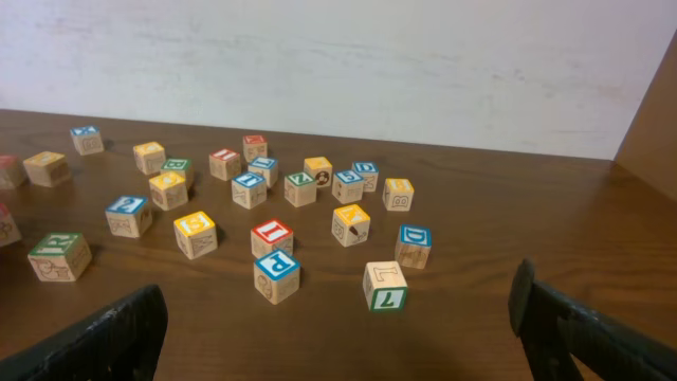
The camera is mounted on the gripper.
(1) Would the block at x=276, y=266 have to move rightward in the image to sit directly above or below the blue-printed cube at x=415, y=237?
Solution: Yes.
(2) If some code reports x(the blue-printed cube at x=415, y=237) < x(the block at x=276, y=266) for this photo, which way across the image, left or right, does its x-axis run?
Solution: Left.
